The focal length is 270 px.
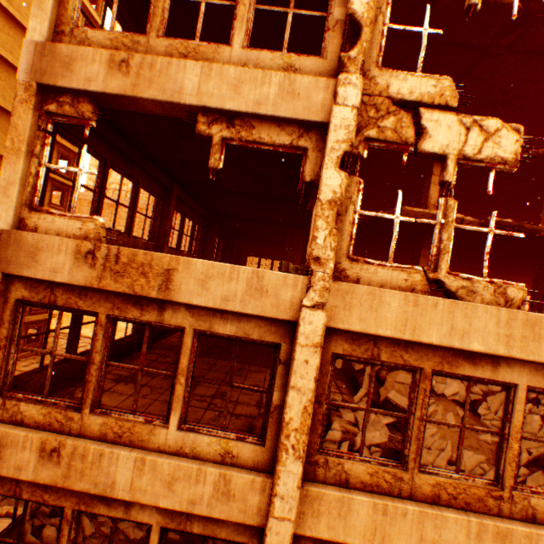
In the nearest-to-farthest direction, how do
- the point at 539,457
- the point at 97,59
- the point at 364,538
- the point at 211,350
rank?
the point at 364,538 → the point at 97,59 → the point at 539,457 → the point at 211,350

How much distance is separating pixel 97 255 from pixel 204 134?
250cm

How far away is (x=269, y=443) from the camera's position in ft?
13.4

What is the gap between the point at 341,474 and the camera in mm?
4043

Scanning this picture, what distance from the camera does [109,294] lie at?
425 centimetres

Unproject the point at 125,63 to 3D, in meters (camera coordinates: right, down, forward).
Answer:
(-2.27, -3.24, 4.22)

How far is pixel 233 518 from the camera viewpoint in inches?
156

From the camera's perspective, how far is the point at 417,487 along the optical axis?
13.1 ft

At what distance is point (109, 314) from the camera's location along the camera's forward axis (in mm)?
4242

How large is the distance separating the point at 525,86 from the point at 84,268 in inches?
613

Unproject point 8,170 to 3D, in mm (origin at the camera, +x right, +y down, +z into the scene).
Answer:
(-4099, -1583, 4238)

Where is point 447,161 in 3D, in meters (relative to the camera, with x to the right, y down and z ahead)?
(2.67, -1.68, 4.14)

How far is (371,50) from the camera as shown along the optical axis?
4.20 m

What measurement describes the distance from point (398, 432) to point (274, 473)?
12.0 ft

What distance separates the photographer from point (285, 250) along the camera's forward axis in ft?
45.9

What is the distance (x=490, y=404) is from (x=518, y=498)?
239 centimetres

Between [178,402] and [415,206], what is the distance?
17014 mm

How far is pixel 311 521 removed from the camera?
12.8 ft

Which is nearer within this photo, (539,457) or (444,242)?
(444,242)

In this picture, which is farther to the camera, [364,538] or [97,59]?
[97,59]

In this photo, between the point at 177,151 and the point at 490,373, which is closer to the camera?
the point at 490,373

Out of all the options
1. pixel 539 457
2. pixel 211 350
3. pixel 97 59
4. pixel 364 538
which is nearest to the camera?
pixel 364 538

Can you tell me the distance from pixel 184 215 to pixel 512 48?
12.7 m
